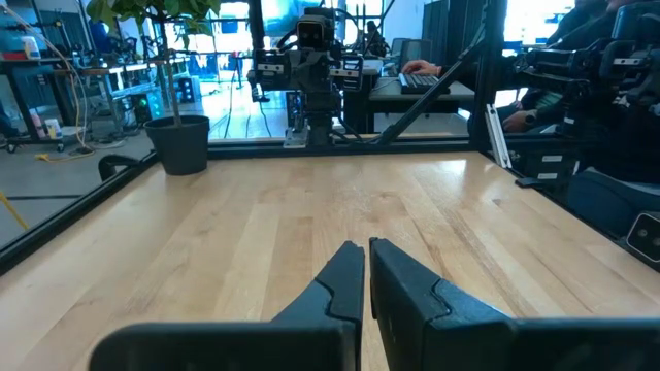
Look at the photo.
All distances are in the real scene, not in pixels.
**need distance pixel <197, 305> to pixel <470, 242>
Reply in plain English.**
Between pixel <197, 305> and pixel <470, 242>, the distance is 31.9 centimetres.

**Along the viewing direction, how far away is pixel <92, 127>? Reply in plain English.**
From the look of it, pixel <92, 127> is 403.7 centimetres from the camera.

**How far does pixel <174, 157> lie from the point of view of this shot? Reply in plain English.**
The z-distance from the camera to pixel <174, 157> is 62.6 centimetres.

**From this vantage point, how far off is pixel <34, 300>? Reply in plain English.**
The z-distance from the camera to pixel <34, 300> is 33.1 centimetres.

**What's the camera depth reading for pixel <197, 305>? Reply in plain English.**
The range from the camera to pixel <197, 305> is 32.3 centimetres.

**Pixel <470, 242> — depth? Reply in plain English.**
From the look of it, pixel <470, 242> is 41.2 centimetres from the camera.

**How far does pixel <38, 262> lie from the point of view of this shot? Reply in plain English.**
The picture puts pixel <38, 262> at a depth of 39.2 centimetres.

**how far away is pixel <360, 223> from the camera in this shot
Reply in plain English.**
The camera sees pixel <360, 223> at a depth of 46.4 centimetres.

